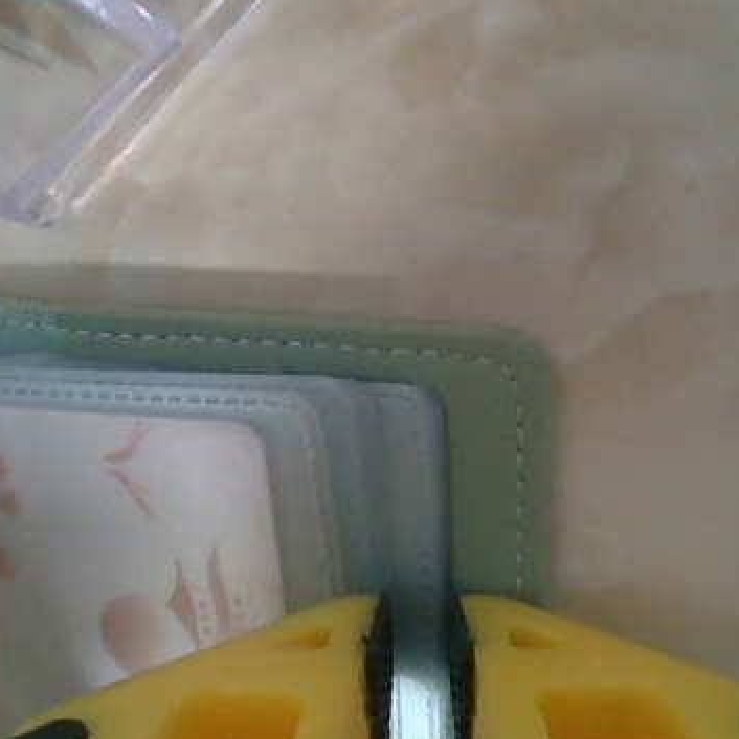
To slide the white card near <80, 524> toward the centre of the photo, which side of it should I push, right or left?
left

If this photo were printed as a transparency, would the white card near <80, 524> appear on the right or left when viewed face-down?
right

